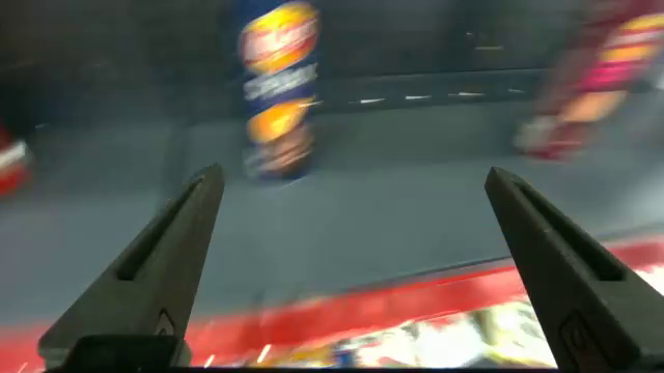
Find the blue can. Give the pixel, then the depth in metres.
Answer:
(277,98), 0.313 metres

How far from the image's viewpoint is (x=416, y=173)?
15.82 inches

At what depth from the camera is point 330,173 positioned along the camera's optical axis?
39.4cm

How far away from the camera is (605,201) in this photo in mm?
381

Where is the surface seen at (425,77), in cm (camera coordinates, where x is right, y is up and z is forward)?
(14.4, 17.6, 51.3)

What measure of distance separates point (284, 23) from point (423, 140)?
255mm

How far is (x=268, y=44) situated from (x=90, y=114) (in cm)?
32.0

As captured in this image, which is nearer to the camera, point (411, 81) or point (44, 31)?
point (44, 31)

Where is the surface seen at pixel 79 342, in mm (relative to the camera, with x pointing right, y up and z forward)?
(-45, -27, 61)

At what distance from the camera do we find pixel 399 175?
1.302 feet

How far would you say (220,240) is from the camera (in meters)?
0.32

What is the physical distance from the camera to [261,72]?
301 millimetres

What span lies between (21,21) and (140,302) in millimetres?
485

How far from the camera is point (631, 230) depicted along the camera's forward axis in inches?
13.75

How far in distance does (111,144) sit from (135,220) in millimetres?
148

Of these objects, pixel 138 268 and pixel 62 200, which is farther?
pixel 62 200

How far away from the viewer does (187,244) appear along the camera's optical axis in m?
0.09

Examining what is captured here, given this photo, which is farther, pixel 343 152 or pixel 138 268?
pixel 343 152
